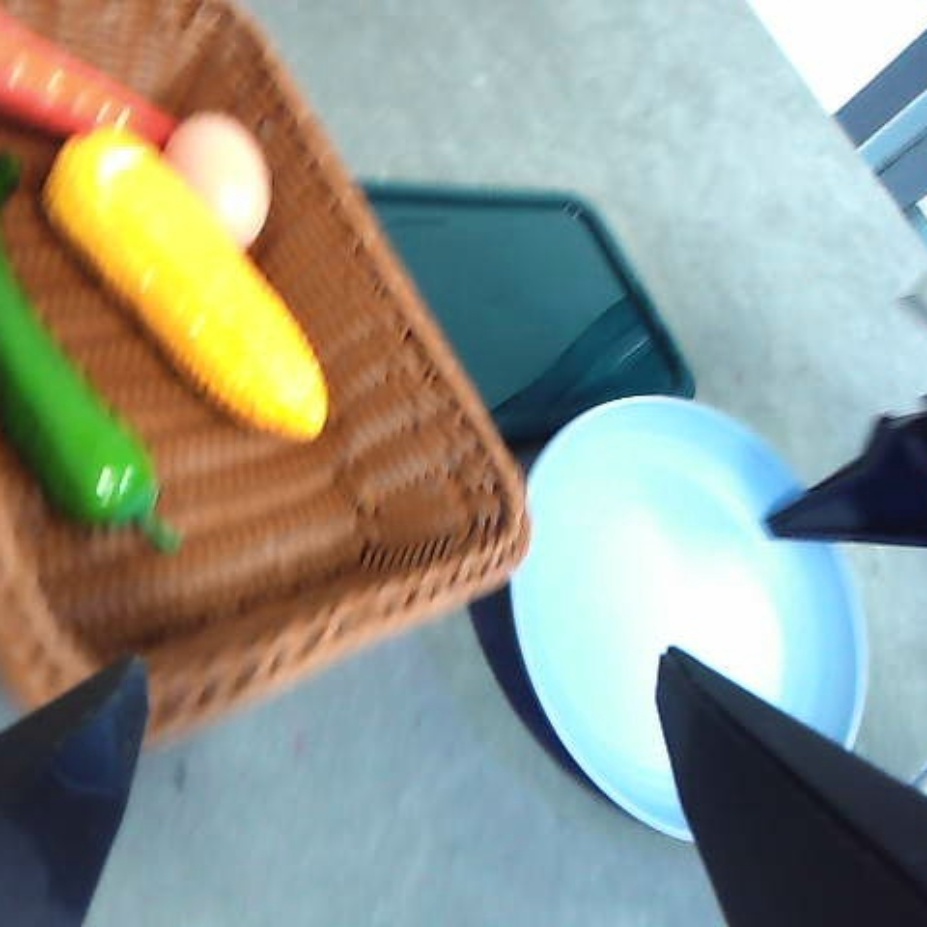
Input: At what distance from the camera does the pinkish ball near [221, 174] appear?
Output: 36.1 cm.
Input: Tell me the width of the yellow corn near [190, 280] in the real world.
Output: 4.7 cm.
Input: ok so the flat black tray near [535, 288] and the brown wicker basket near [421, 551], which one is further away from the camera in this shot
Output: The flat black tray.
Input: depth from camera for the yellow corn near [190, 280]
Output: 31.8 cm.
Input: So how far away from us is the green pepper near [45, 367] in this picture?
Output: 28.5 cm.
